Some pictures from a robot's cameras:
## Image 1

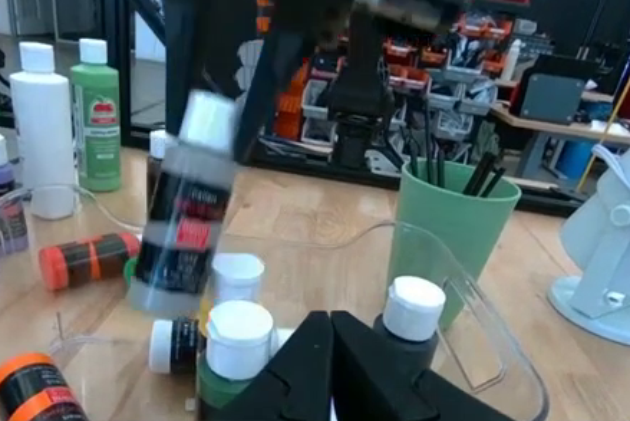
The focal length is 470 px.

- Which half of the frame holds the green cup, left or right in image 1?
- Right
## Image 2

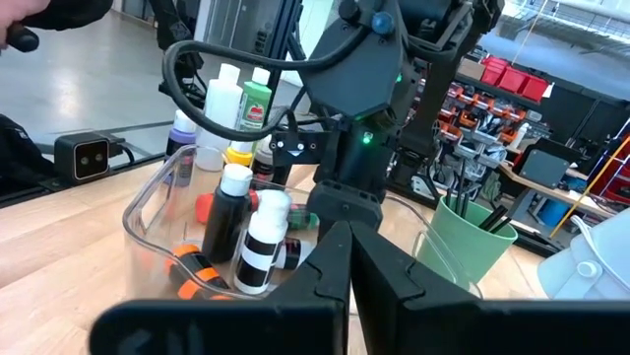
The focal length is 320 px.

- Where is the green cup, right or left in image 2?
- Right
